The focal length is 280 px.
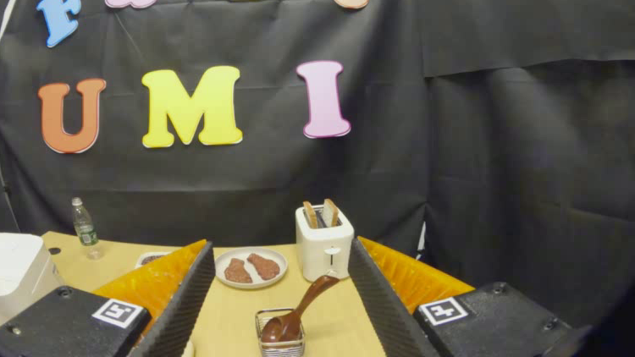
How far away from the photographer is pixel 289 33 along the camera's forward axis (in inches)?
32.23

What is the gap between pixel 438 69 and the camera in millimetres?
881

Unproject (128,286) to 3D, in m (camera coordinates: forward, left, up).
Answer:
(0.083, 0.073, -0.055)

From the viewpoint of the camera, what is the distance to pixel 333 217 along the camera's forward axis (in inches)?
26.56

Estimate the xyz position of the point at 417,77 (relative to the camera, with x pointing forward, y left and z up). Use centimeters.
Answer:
(94.0, -40.9, 42.6)

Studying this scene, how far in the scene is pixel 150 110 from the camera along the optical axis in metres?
0.75

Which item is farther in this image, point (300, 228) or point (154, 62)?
point (154, 62)

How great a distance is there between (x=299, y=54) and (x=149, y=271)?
3.007ft

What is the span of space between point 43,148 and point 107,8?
665 mm

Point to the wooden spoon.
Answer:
(300, 310)

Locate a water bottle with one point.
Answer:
(80, 224)

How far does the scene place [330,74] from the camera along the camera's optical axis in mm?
866

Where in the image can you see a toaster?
[325, 244]

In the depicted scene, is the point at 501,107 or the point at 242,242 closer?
the point at 501,107

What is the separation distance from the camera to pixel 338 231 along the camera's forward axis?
620 mm

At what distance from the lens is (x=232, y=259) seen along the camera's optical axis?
0.73 m

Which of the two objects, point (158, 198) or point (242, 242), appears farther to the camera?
point (242, 242)

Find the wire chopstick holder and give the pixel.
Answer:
(281, 348)

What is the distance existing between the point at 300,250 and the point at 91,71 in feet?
3.21

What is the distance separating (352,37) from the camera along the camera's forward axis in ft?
2.81

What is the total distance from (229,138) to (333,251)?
1.753 ft
